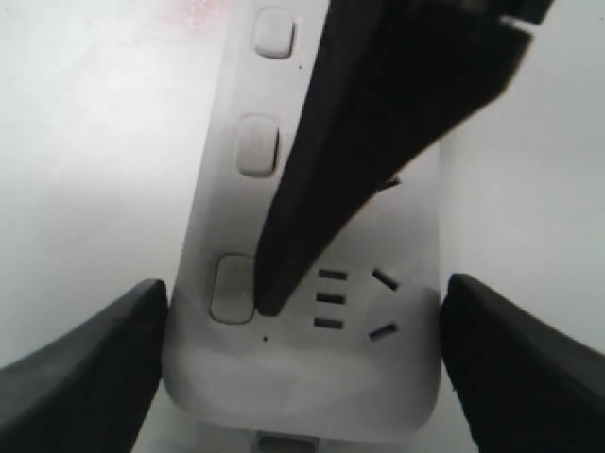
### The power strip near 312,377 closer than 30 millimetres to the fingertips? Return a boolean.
True

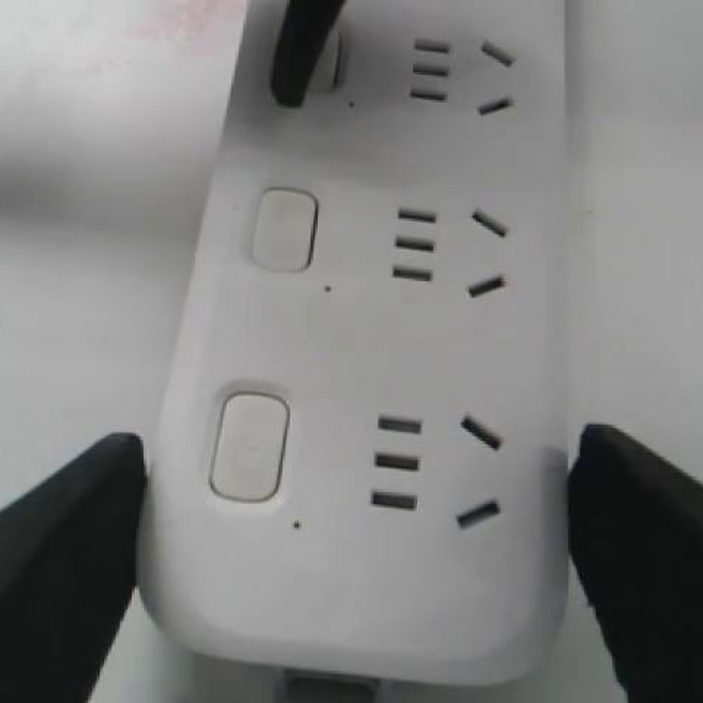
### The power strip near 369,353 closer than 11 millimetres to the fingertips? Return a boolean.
False

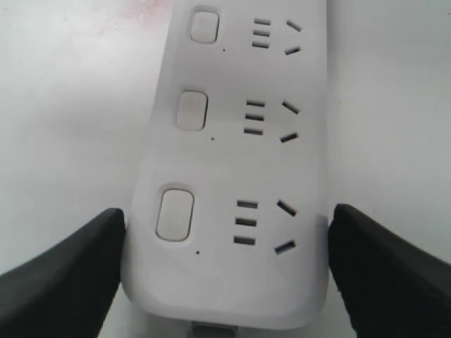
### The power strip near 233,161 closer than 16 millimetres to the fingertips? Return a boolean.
False

